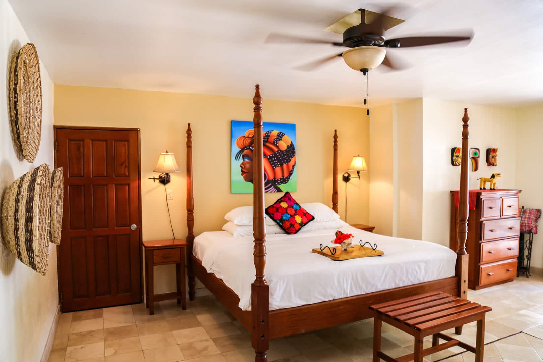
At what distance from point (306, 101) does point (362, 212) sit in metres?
1.81

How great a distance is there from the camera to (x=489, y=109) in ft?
17.6

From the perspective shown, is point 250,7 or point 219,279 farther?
point 219,279

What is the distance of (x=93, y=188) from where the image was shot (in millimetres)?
4039

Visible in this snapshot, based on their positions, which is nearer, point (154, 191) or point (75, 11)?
point (75, 11)

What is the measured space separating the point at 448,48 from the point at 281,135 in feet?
7.92

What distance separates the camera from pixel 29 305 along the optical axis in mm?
2389

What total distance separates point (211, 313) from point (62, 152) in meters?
2.27

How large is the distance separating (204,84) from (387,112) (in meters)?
2.59

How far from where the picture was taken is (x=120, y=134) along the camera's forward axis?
4.12 meters

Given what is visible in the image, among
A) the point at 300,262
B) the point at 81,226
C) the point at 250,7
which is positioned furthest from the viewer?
the point at 81,226

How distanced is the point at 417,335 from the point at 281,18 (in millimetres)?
2149

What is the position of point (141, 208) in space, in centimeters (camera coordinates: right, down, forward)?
(-145, 31, 423)

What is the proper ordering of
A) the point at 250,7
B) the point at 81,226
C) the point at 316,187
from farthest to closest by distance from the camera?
1. the point at 316,187
2. the point at 81,226
3. the point at 250,7

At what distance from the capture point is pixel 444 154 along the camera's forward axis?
16.1ft

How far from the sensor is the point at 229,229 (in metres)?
4.18

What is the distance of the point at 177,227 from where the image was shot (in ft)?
14.4

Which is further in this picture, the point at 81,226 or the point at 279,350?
the point at 81,226

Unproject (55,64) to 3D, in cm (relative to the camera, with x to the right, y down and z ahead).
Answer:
(-183, -99, 321)

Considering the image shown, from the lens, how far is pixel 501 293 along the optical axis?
14.7 feet

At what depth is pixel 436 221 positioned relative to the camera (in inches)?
193

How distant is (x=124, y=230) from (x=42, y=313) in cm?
137

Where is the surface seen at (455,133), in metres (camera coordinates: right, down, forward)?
(2.43, -0.62, 5.01)
